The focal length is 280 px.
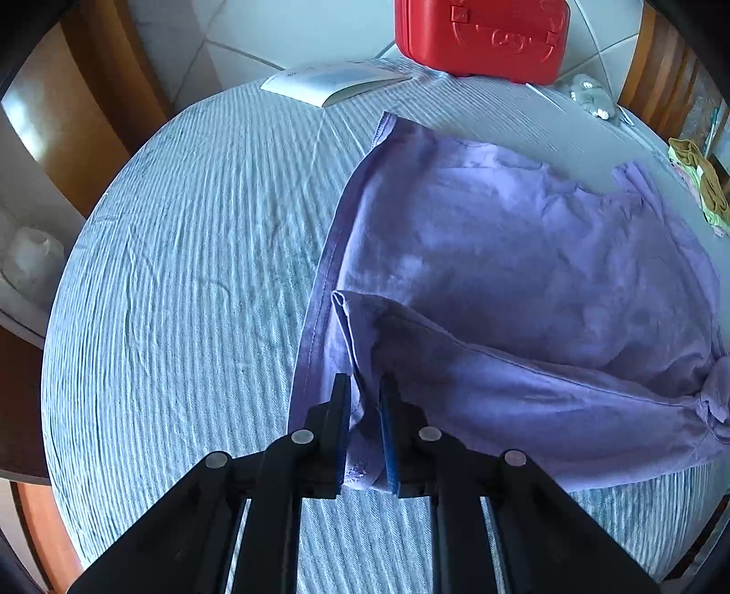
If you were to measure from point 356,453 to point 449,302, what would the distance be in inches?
4.02

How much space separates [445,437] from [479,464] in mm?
14

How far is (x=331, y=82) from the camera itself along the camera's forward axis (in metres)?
0.297

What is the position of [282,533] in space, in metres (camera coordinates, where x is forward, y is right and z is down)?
(0.044, -0.017, 0.046)

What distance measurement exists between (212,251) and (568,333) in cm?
27.2

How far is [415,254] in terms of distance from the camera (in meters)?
0.183

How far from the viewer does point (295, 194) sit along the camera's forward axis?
8.67 inches

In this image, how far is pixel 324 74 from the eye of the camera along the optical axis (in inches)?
12.55

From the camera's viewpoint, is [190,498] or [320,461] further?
[320,461]

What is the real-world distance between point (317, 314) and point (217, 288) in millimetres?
84

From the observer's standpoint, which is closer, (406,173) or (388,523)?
(388,523)

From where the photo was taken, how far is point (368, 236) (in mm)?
186

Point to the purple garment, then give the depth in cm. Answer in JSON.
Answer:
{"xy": [525, 274], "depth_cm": 17.0}

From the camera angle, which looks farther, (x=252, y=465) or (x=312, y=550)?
(x=312, y=550)

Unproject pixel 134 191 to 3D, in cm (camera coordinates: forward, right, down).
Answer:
(27.3, -31.9, -16.8)

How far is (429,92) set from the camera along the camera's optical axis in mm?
294

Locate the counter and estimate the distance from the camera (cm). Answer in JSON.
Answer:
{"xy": [183, 274], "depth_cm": 19.9}

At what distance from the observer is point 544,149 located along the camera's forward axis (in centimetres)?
23.7

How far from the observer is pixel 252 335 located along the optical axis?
17.2 cm
